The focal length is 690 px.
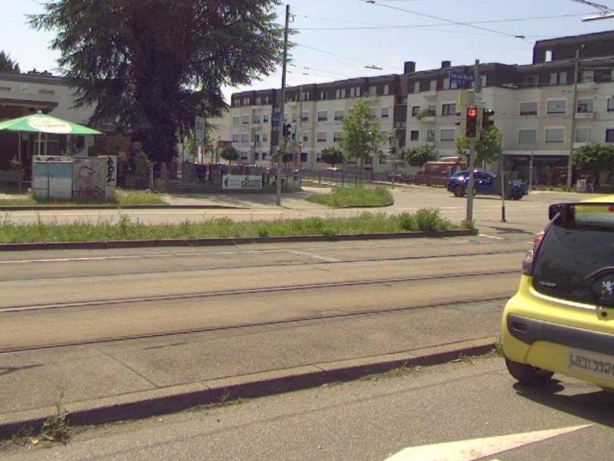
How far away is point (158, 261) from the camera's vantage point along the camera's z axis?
9.69 metres

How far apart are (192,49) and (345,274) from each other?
29.8 meters

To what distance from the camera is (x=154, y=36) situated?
3485cm

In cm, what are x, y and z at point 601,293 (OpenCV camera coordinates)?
(188, 38, 488)

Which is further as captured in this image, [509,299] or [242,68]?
[242,68]

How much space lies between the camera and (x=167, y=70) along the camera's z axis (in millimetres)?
37112

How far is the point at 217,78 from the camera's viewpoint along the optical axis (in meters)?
35.5

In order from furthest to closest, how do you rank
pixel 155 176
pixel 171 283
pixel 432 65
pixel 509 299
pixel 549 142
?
pixel 432 65
pixel 549 142
pixel 155 176
pixel 171 283
pixel 509 299

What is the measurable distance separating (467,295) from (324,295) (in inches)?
70.7

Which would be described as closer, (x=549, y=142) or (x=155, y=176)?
(x=155, y=176)

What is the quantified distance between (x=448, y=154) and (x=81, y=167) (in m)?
52.3

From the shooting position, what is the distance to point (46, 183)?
2162 cm

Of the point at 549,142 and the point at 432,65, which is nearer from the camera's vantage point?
the point at 549,142

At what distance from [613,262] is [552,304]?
47cm

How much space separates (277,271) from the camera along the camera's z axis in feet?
31.4

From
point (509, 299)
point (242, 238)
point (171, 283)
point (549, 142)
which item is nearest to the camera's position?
point (509, 299)

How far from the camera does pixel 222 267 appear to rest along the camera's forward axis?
9655mm

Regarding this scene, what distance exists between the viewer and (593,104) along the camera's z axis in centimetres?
7099

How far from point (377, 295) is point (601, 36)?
73.5 meters

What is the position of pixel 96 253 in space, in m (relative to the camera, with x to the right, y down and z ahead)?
(-3.22, 0.35, 10.23)

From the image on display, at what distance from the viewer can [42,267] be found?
863 cm

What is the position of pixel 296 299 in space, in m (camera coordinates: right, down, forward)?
(-0.14, 0.73, 7.69)

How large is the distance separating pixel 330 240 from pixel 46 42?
2906 centimetres
